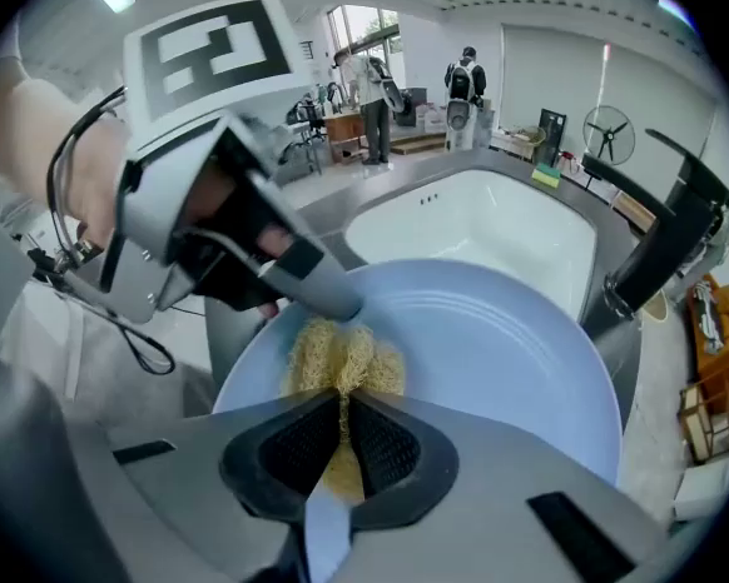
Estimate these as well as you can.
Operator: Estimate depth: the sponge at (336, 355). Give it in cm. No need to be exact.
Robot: 11 centimetres
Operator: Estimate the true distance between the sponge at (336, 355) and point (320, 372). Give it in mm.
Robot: 15 millimetres
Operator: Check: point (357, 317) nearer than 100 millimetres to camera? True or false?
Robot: false
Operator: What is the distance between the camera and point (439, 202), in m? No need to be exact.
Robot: 0.35 metres
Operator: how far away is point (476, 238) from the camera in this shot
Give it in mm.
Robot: 386 millimetres
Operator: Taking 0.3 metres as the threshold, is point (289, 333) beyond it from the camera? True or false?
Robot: false
